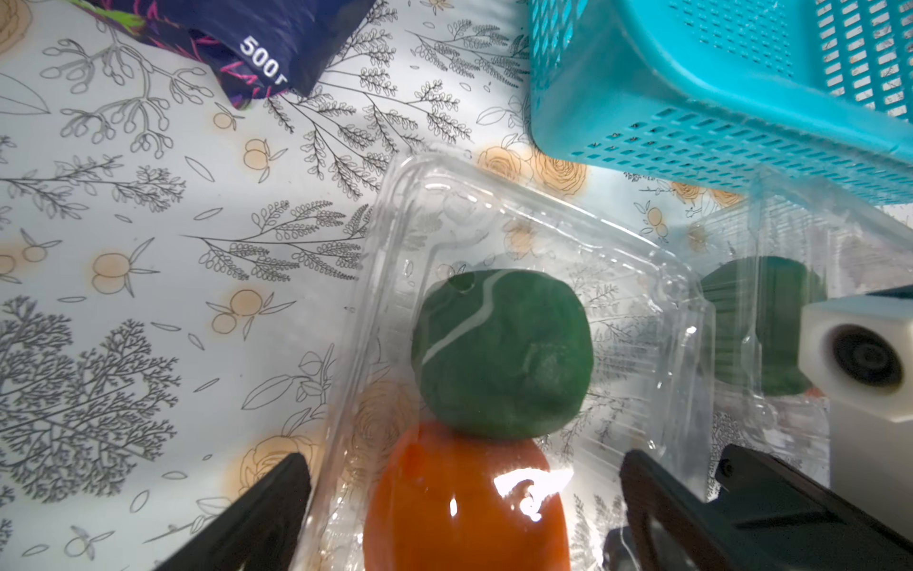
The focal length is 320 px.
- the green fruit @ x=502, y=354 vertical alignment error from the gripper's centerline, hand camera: up: 2.2 cm
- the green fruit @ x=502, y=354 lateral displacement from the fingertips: right: 1.3 cm
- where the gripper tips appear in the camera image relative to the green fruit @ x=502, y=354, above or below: below
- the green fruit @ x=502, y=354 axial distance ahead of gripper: 2.2 cm
